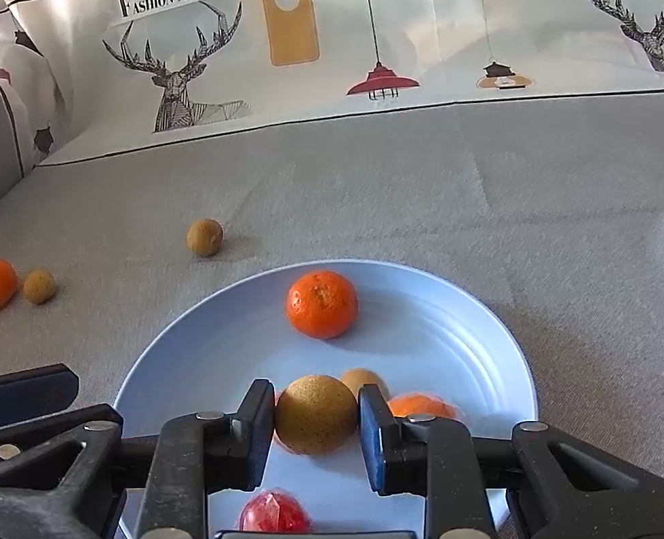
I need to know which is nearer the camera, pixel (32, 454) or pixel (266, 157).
Pixel (32, 454)
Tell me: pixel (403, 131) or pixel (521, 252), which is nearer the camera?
Pixel (521, 252)
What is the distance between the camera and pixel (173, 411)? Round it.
25 cm
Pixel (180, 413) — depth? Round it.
25 cm
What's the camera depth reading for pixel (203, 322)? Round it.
28 cm
